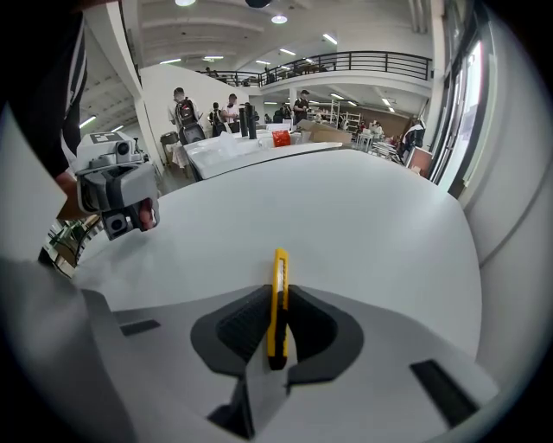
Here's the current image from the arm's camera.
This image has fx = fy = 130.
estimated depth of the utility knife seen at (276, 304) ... 10cm
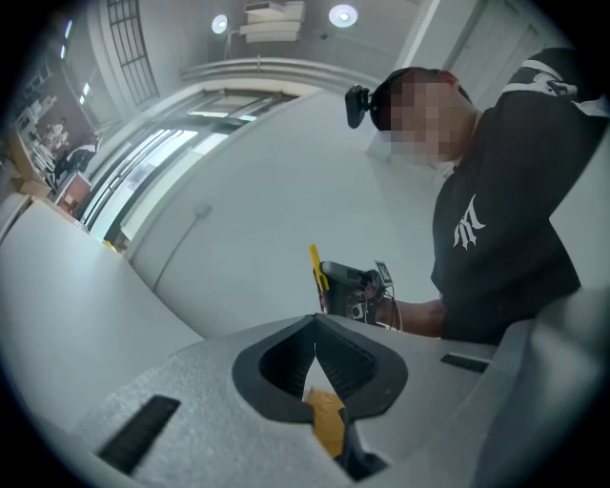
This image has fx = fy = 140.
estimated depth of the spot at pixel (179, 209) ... 69cm
